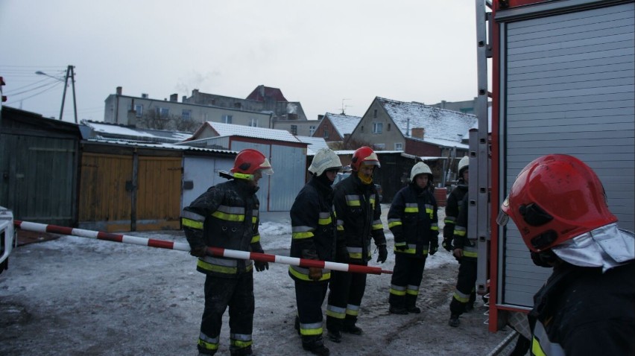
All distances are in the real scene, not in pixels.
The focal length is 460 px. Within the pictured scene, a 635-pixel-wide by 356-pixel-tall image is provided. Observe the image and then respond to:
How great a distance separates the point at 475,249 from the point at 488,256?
1726 millimetres

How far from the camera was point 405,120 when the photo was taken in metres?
41.6

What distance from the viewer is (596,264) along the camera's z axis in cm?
141

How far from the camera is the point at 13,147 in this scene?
10336mm

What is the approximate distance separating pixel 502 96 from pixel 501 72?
19 cm

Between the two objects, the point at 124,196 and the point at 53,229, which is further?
the point at 124,196

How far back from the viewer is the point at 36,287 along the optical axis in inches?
251

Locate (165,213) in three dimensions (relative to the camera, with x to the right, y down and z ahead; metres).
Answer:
(-4.08, 0.95, 12.37)

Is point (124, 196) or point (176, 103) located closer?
point (124, 196)

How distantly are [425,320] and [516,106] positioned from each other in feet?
10.4

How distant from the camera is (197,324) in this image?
5.23m

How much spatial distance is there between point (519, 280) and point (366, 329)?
2.29 m

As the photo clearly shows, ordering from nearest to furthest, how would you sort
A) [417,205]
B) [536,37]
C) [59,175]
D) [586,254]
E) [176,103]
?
[586,254], [536,37], [417,205], [59,175], [176,103]

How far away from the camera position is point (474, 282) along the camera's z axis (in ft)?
18.9

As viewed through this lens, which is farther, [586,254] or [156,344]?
[156,344]

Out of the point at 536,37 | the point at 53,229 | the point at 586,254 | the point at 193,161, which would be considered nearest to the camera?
the point at 586,254

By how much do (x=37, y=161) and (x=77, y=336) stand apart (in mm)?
7461

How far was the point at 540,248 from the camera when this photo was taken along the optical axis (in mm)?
1586

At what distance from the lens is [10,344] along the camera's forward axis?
4.43 metres

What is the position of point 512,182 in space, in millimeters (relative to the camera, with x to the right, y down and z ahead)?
(1525, 32, 3611)

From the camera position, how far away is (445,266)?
29.7 ft

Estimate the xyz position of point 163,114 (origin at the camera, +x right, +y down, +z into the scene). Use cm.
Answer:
(-1638, -678, 4912)

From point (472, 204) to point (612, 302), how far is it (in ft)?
9.29
